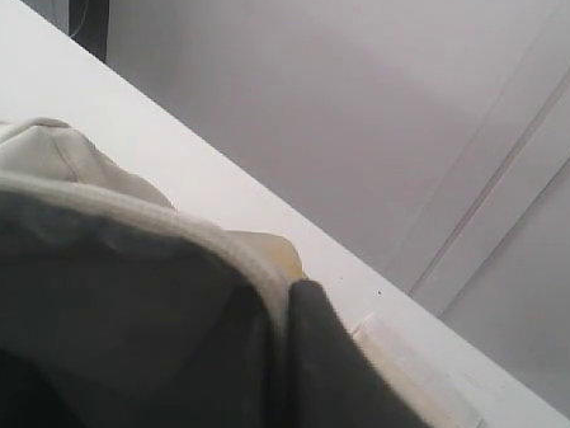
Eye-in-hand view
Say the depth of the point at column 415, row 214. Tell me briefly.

It's roughly 93.2 centimeters from the lens.

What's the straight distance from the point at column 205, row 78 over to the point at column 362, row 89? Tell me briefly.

My estimate is 36.3 centimeters.

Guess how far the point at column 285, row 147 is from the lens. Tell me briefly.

Around 106.5 centimeters.

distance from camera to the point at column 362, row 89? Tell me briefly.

88.4 centimeters or so.

